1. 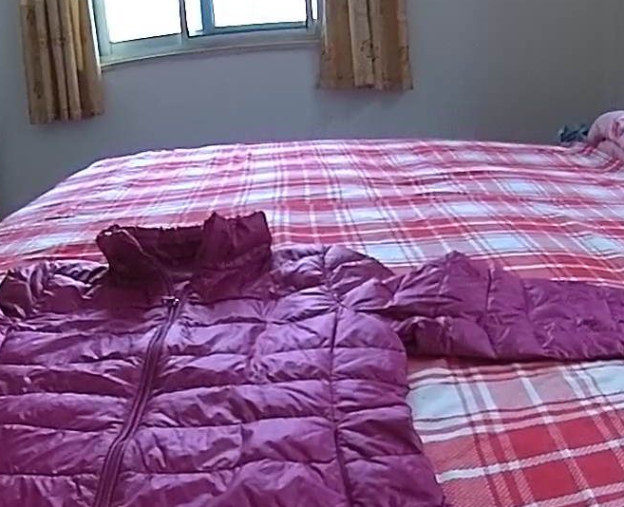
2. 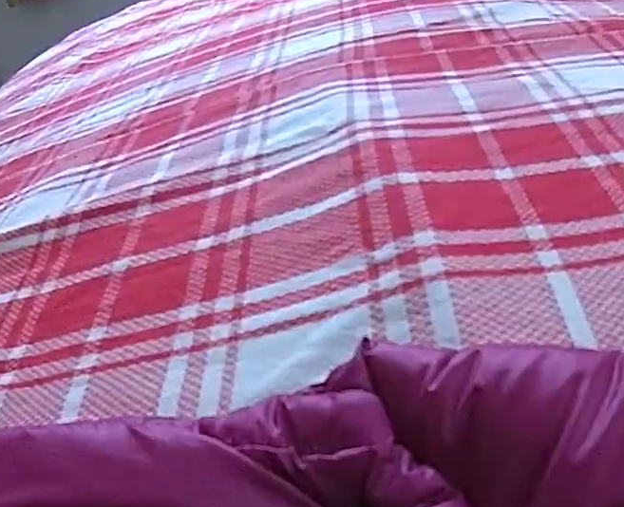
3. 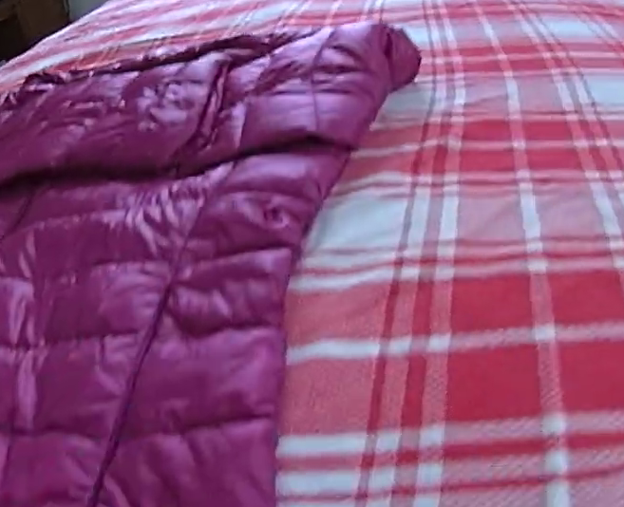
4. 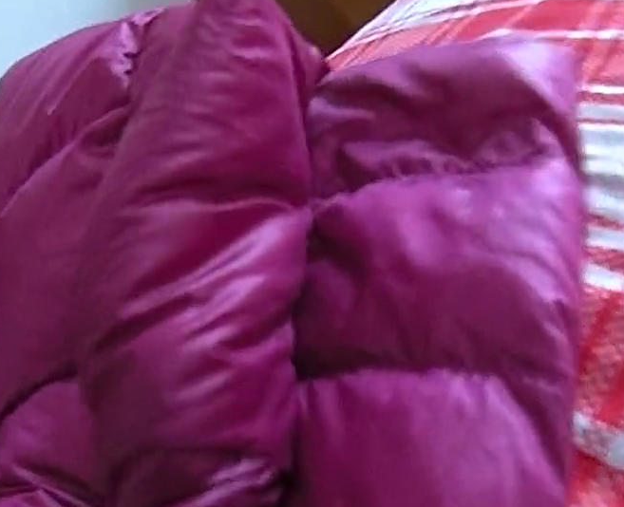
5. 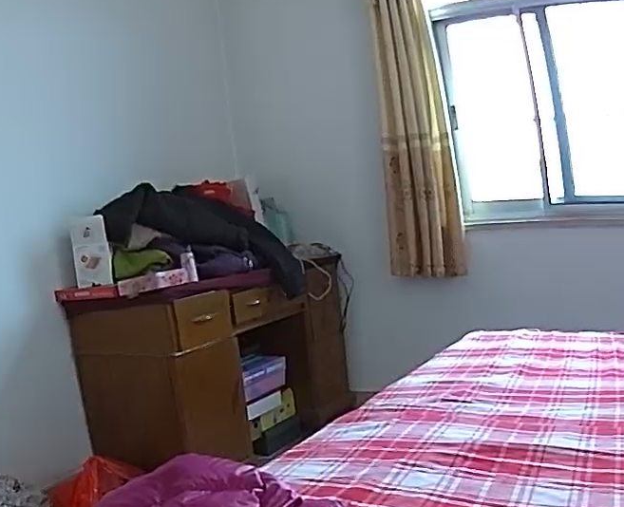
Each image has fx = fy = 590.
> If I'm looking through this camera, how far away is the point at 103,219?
about 2.04 metres
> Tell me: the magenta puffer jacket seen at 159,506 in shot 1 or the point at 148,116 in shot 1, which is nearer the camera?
the magenta puffer jacket seen at 159,506 in shot 1
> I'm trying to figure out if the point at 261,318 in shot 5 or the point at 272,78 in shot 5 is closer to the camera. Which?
the point at 261,318 in shot 5
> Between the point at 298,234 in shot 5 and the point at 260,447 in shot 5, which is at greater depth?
the point at 298,234 in shot 5
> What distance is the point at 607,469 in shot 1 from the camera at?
about 0.24 metres
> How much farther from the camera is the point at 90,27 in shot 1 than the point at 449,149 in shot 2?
1.96 metres
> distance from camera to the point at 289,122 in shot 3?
about 0.34 metres
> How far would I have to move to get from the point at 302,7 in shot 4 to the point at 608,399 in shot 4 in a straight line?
about 1.57 metres
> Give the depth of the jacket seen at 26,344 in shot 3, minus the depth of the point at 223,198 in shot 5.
-2.30 metres
